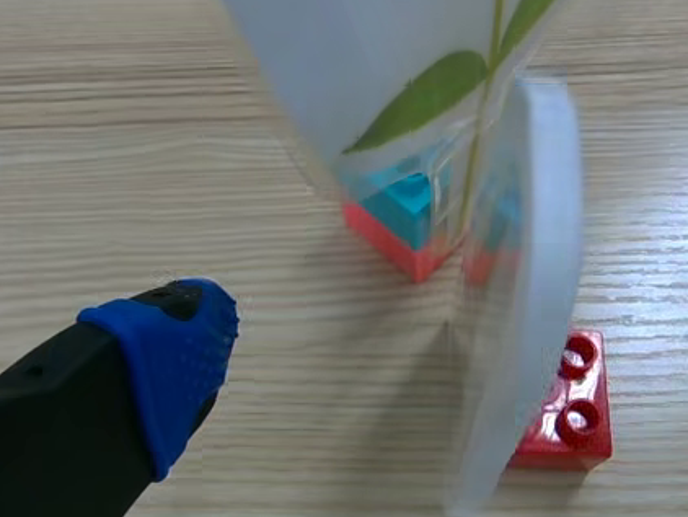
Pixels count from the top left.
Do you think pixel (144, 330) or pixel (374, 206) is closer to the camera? pixel (144, 330)
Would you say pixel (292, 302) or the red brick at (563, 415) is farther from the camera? pixel (292, 302)
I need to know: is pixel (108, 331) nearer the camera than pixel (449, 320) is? yes
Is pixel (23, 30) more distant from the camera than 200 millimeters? yes
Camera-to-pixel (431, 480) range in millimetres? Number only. 168
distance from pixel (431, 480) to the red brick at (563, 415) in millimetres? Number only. 41
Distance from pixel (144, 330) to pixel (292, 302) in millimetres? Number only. 107
